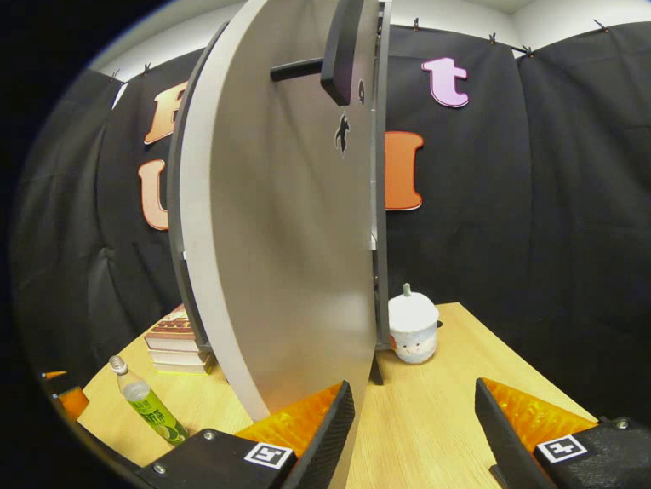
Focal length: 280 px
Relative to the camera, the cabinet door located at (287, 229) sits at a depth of 0.166 m.
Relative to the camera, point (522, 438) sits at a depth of 0.058 m.
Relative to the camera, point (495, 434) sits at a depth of 0.077 m.
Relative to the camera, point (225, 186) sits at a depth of 0.109 m.
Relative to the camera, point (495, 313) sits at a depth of 0.896 m.
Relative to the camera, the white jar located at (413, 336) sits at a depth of 0.518 m.
